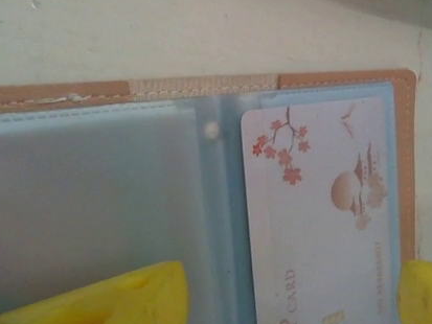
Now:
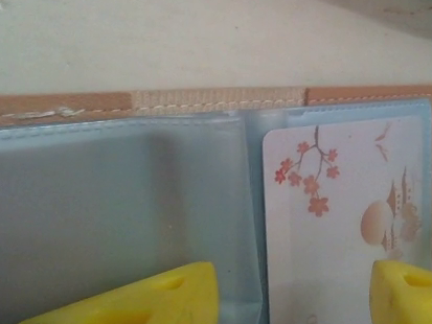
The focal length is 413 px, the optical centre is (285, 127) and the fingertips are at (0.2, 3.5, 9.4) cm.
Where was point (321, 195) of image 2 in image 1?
[294, 166]
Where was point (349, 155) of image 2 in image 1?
[318, 131]
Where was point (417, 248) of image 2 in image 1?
[385, 213]
